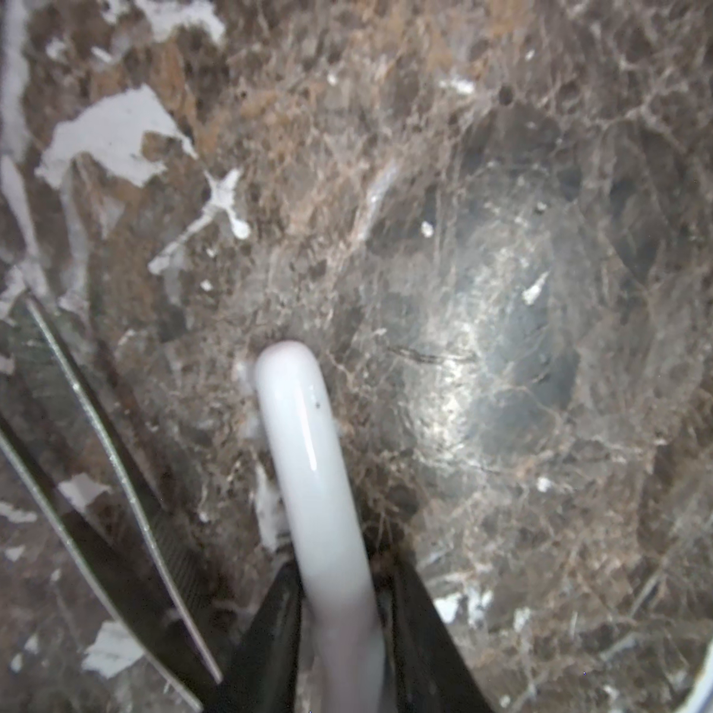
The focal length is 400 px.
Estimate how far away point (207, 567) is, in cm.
9.6
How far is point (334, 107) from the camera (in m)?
0.077
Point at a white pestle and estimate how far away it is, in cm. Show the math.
Position in the image: (298, 422)
Edges: (291, 535), (358, 521)
Size in the image = sqrt((358 - 291)**2 + (535 - 521)**2) = 68 px
True size ~ 1.4 cm
Depth = focal length * true size / size in the image = 400 * 1.4 / 68 = 8.2 cm
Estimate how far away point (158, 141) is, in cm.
7.7
